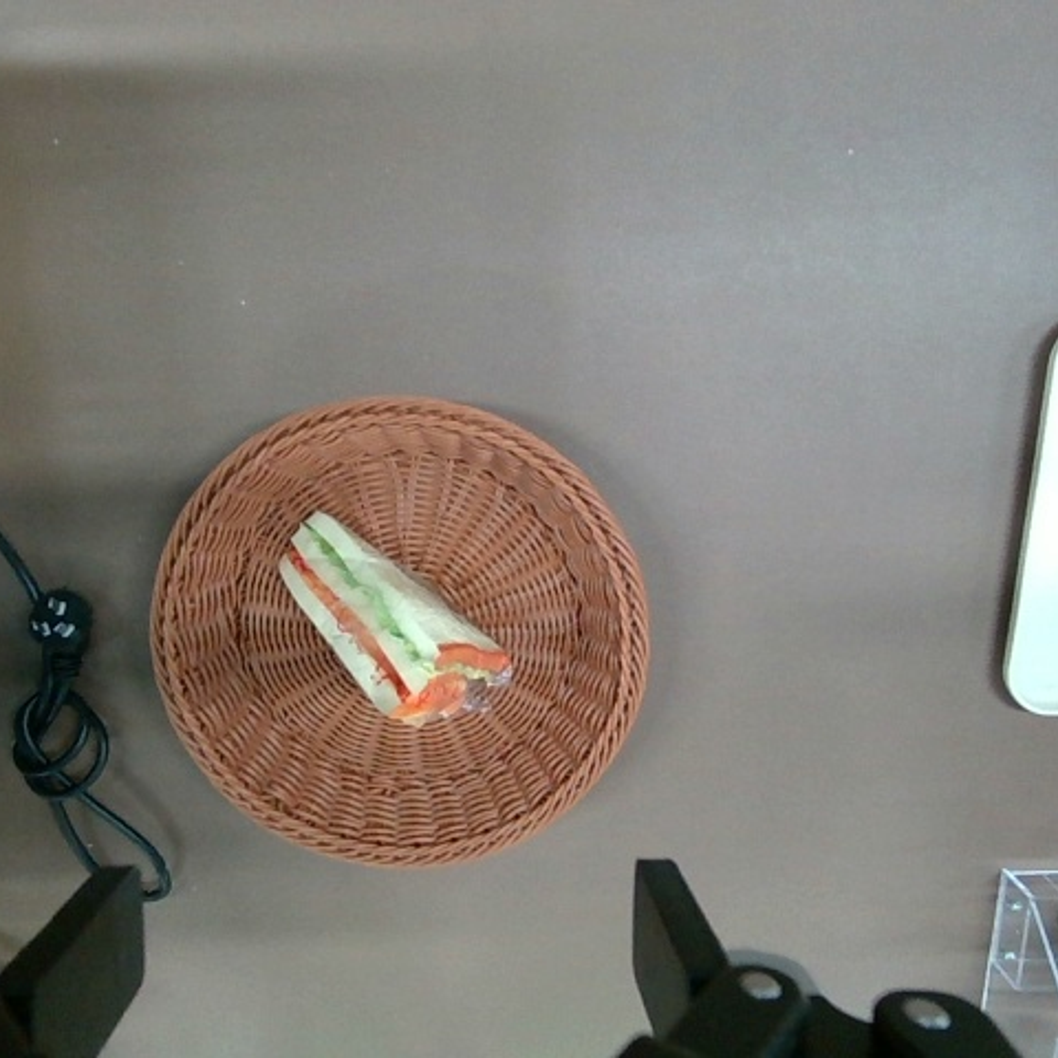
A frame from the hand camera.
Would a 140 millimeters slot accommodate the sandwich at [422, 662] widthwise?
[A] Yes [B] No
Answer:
A
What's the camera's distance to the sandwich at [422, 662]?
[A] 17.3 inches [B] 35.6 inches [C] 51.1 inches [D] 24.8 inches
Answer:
A
